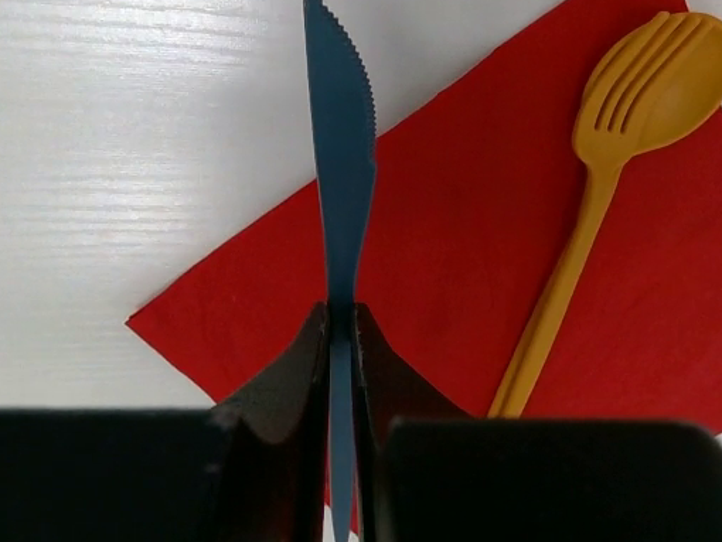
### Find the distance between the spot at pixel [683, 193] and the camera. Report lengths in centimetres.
19.1 centimetres

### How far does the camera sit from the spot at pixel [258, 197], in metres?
0.177 metres

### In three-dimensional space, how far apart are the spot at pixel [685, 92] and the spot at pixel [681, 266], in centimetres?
6.9 centimetres

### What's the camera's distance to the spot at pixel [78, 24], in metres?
0.148 metres

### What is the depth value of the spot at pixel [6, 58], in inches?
5.9 inches

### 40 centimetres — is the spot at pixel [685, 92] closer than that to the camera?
yes

